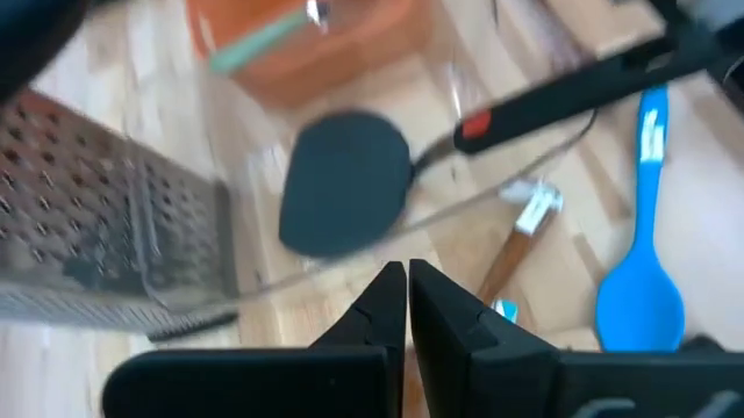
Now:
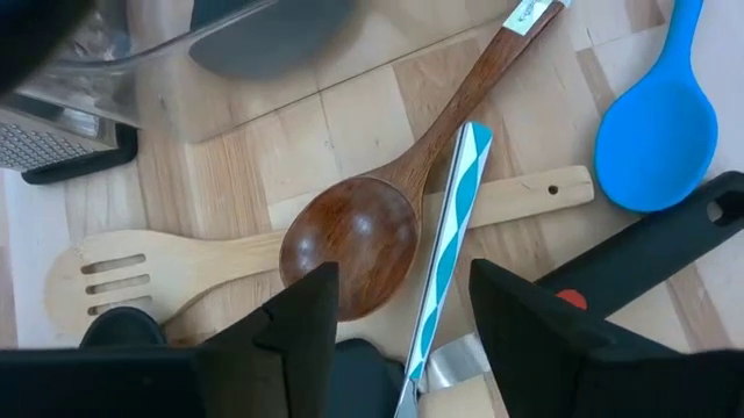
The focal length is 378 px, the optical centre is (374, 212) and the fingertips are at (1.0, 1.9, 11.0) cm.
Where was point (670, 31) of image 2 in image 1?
[636, 227]
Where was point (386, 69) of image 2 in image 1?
[430, 251]
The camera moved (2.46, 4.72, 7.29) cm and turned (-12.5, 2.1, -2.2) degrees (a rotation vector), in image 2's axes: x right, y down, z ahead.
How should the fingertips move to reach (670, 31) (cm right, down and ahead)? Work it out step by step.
Same point in image 1: (636, 227)
Lens distortion: small
With the camera's turn undone = (636, 227) rotated by (12.5, -2.1, 2.2) degrees = (620, 154)
Parallax in y = 154 - 31 = 123 px
Pixels from centre = 154 - 212 = -58 px
Depth = (focal length * move down - pixels from centre * move ahead) / parallax = (378 * 4.72 - (-58) * 7.29) / 123 = (1784.16 - (-422.82)) / 123 = 2206.98 / 123 = 17.9 cm
Right of the camera ≈ 14.2 cm
Down from the camera ≈ -8.7 cm
Offset = (right, down, depth) - fingertips = (14.2, -8.7, 17.9) - (1.0, 1.9, 11.0) = (13.2, -10.6, 6.9) cm
Would closing now pinch that exact spot? no
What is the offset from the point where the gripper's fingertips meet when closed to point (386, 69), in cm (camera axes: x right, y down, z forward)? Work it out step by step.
Same point in image 1: (430, 251)
Lens distortion: small
With the camera's turn undone = (430, 251) rotated by (12.5, -2.1, 2.2) degrees = (416, 170)
Parallax in y = 170 - 69 = 101 px
Pixels from centre = 170 - 212 = -42 px
Depth = (focal length * move down - pixels from centre * move ahead) / parallax = (378 * 4.72 - (-42) * 7.29) / 101 = (1784.16 - (-306.18)) / 101 = 2090.34 / 101 = 20.7 cm
Right of the camera = (x - centre x) * depth / focal length = (386 - 374) * 20.7 / 378 = 0.7 cm
Down from the camera = (y - centre y) * depth / focal length = (69 - 212) * 20.7 / 378 = -7.8 cm
Offset = (right, down, depth) - fingertips = (0.7, -7.8, 20.7) - (1.0, 1.9, 11.0) = (-0.3, -9.7, 9.7) cm
Would closing now pinch that exact spot? no
